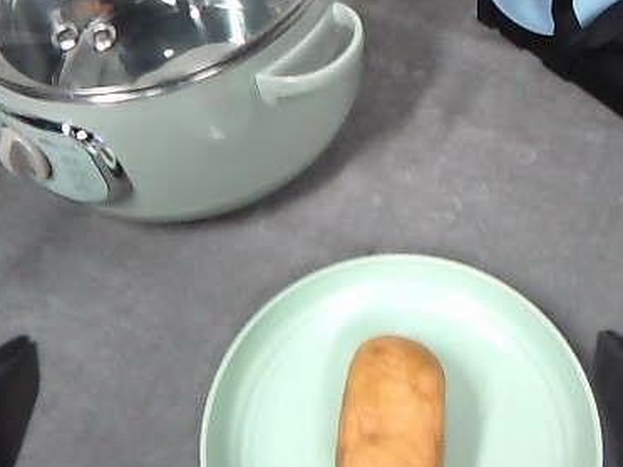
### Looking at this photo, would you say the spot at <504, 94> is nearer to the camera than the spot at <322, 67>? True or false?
False.

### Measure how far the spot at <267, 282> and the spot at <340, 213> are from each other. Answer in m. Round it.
0.07

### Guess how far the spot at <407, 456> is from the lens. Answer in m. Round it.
0.35

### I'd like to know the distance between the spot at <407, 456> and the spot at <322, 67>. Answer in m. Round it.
0.20

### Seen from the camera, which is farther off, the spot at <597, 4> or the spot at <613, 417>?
spot at <597, 4>

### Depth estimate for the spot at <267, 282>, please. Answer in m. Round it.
0.48

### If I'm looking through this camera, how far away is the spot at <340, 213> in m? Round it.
0.50

